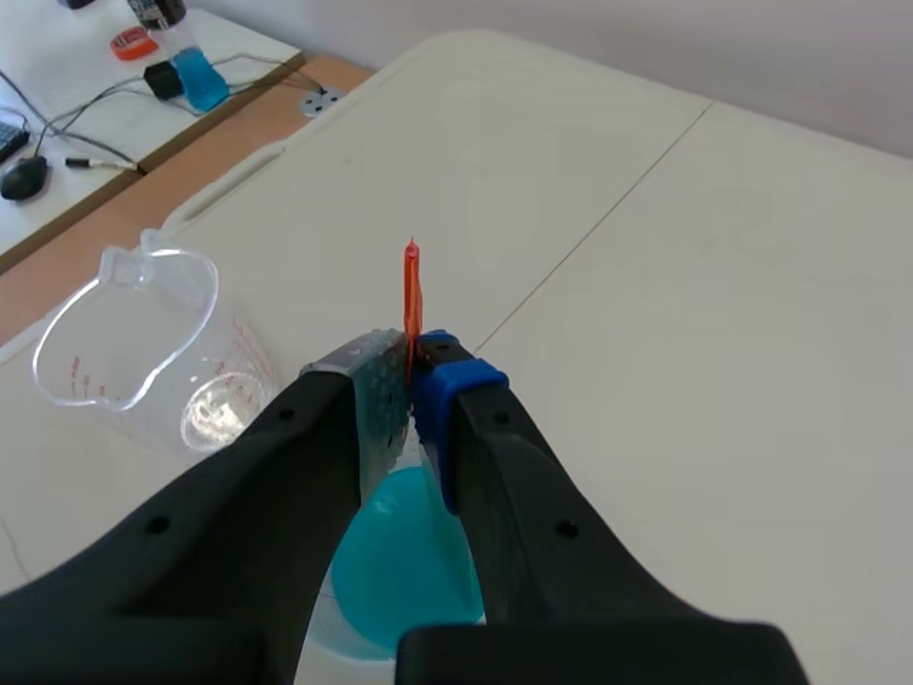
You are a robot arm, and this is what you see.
the blue solution at (204, 84) span across	5.8 centimetres
the blue solution at (204, 84) observed depth	89.4 centimetres
